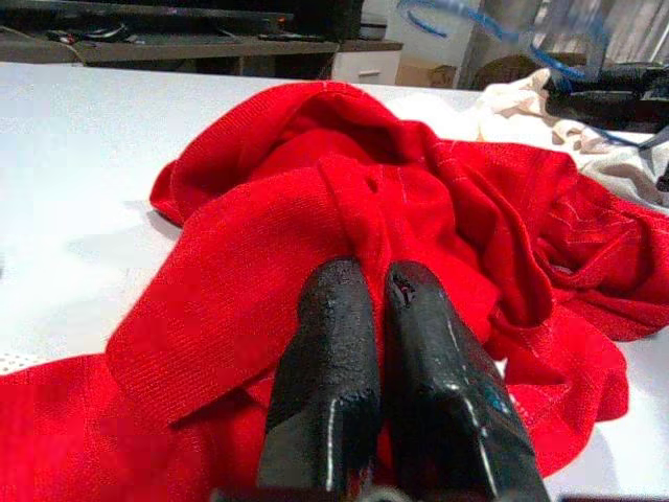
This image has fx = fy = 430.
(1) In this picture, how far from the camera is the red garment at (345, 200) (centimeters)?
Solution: 9.7 cm
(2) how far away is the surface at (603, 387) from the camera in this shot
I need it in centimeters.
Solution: 13.8 cm
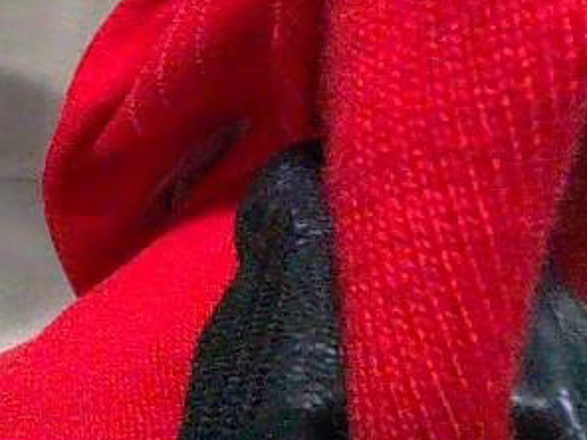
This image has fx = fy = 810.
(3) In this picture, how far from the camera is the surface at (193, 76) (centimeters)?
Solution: 11.9 cm
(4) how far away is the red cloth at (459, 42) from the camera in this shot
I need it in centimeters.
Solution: 5.6 cm
